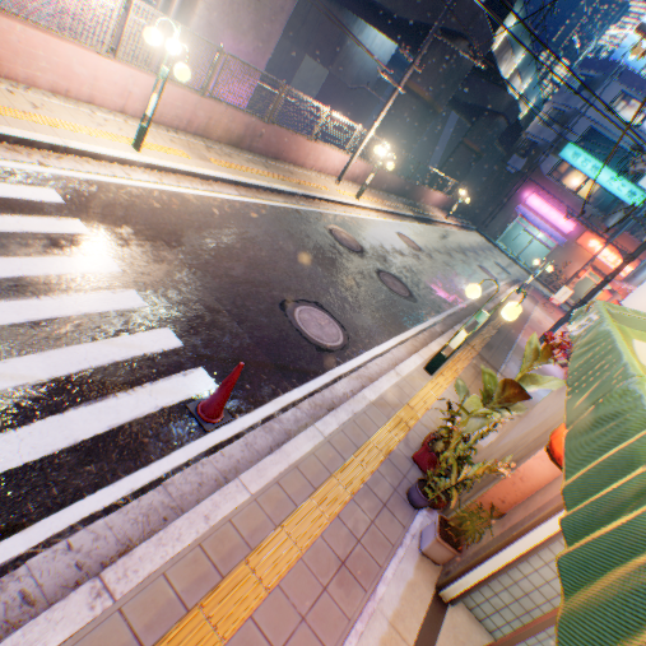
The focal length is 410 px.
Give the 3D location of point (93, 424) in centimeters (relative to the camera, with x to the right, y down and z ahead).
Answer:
(-212, 95, 392)

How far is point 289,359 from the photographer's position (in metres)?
6.35

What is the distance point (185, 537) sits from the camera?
3.41 m

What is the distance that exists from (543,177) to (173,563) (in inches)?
1555

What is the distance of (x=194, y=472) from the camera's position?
4100 millimetres

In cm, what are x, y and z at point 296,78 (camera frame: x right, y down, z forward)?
(-171, -1632, 2698)

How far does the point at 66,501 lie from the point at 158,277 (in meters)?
3.47

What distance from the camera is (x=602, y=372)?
1767mm

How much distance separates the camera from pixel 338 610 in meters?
3.63

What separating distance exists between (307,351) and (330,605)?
12.4ft

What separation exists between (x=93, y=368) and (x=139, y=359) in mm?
502

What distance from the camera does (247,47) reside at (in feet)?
39.6

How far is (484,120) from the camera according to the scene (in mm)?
31598

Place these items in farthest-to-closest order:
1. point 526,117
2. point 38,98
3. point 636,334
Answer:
point 526,117, point 38,98, point 636,334

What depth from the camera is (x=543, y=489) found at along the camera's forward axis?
4.04 m

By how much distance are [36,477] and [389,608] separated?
3311 mm

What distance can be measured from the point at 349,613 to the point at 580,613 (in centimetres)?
358

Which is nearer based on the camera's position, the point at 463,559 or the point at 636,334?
the point at 636,334

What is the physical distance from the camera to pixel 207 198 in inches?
359

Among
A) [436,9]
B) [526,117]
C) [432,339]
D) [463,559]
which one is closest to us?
[463,559]

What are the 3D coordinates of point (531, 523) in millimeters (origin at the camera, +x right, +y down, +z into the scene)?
(1952, 1857, 3736)

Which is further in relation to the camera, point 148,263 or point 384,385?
point 384,385

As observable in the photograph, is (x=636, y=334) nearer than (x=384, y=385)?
Yes
